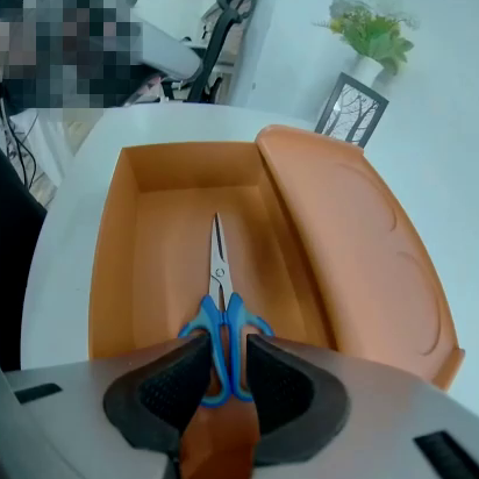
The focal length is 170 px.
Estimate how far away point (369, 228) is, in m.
0.146
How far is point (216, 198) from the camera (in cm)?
21.8
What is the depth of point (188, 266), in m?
0.176
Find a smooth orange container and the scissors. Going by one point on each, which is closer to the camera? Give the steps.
Smooth orange container: at (329, 258), depth ≈ 12.4 cm
Scissors: at (236, 316), depth ≈ 14.5 cm
Comparison: 12.4 < 14.5
Closer to the camera: smooth orange container
